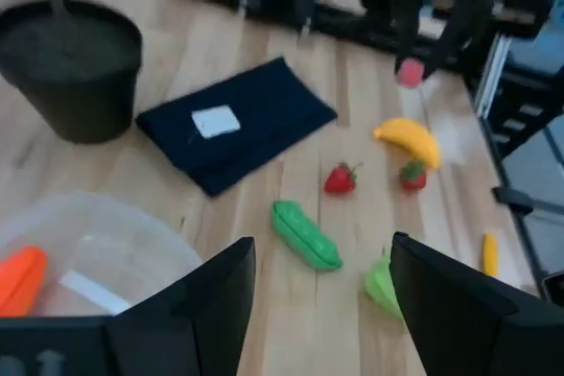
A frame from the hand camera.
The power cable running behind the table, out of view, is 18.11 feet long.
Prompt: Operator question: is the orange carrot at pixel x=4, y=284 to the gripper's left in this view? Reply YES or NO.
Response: YES

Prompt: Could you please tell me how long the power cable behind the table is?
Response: The power cable is 18.11 feet long.

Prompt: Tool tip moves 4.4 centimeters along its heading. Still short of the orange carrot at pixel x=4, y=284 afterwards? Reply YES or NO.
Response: YES

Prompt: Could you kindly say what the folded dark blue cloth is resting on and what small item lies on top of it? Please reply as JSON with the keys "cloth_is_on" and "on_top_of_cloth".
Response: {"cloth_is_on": "wooden table", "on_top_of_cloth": "white tag or label"}

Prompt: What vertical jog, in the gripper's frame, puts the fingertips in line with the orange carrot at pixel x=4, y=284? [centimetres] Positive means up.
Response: -8.4

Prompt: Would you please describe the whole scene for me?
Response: A wooden tabletop is seen from a wrist or hand-held camera, with two dark gripper fingers reaching in from the bottom. Toy-like fruits and vegetables in red, yellow and green are spread over the table, along with a folded dark blue cloth, a dark pot and a translucent bowl holding something orange. Dark equipment is visible along the top and right.

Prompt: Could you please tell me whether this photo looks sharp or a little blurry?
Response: The photo looks a little blurry overall, with soft edges on most objects.

